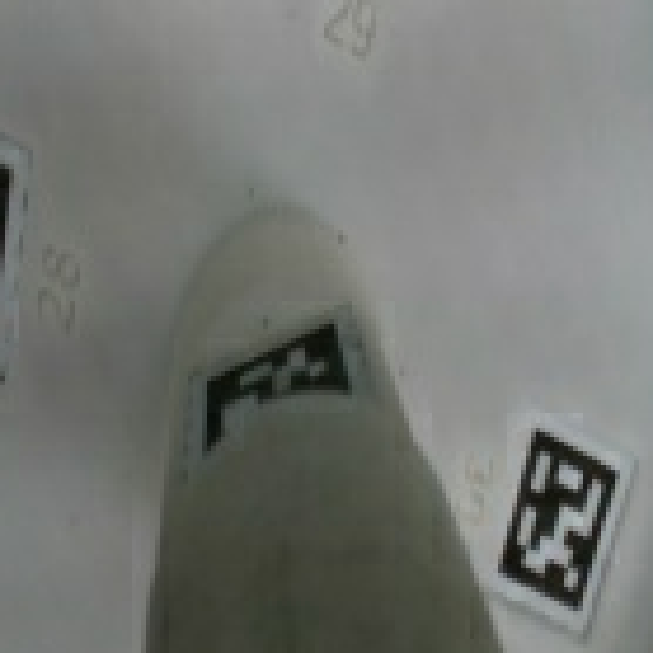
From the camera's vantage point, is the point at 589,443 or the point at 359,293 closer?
the point at 359,293

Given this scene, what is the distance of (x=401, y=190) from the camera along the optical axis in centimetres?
14.3

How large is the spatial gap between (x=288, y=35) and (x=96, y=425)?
0.184 ft

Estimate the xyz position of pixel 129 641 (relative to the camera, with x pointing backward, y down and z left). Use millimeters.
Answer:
(-153, 37, 41)

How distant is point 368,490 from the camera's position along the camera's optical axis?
0.251 ft

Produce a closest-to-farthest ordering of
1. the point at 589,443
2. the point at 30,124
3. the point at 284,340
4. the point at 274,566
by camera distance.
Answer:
the point at 274,566 < the point at 284,340 < the point at 30,124 < the point at 589,443

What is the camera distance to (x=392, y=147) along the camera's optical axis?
0.463 ft

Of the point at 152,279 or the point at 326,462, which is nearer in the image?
the point at 326,462

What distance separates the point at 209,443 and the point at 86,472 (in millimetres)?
58

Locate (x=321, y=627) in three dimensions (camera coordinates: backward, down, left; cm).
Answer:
(-6.2, 1.4, 0.0)

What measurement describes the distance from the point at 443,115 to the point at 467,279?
0.019 metres

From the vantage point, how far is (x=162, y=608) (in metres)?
0.080

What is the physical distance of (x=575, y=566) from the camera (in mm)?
162

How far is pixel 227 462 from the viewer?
3.37 inches

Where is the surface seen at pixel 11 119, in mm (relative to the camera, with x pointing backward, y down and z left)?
(-132, -21, 56)

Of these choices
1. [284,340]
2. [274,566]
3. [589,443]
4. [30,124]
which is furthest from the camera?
[589,443]

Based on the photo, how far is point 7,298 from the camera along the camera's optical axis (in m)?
0.138

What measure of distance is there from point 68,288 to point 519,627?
10.3cm

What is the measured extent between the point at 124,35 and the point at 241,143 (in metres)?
0.023

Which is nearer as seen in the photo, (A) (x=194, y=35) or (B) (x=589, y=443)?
(A) (x=194, y=35)

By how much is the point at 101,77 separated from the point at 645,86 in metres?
0.103

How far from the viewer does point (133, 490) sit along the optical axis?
0.484ft

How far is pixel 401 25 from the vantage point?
137 mm
